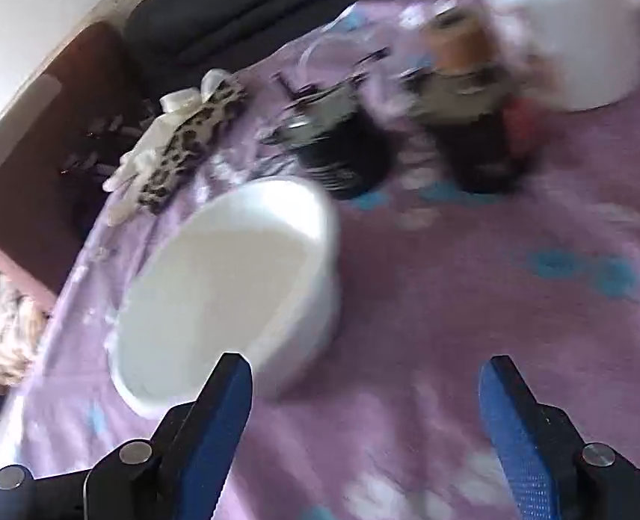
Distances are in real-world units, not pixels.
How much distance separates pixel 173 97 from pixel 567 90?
476 millimetres

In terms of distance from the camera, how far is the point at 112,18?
1.528 m

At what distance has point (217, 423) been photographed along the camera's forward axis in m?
0.093

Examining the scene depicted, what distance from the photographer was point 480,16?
7.25 inches

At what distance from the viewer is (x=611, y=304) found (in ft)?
0.540

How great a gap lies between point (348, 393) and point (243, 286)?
0.105m

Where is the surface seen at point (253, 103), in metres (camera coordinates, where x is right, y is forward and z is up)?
(-0.072, 0.467, 0.165)

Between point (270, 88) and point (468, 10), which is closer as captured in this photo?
point (468, 10)

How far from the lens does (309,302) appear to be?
187 millimetres

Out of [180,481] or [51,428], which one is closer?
[180,481]

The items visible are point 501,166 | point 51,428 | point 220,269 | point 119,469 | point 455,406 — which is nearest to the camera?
point 119,469

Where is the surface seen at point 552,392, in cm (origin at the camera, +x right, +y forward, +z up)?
(9.2, 16.3, -5.4)

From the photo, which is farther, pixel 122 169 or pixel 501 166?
pixel 122 169

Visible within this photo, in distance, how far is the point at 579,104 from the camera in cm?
22.3

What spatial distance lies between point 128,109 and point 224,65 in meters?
0.387

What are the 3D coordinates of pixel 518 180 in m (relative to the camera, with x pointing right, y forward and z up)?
(0.104, 0.225, 0.042)

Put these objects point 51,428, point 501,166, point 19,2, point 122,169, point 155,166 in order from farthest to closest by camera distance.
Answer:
point 19,2
point 122,169
point 155,166
point 51,428
point 501,166

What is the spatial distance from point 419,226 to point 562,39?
13.1 cm

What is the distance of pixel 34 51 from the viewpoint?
166.4 cm

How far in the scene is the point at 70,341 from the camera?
15.71 inches

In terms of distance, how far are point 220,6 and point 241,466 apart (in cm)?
137.8

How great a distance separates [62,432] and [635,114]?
47.6 centimetres

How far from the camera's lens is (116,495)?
0.215ft
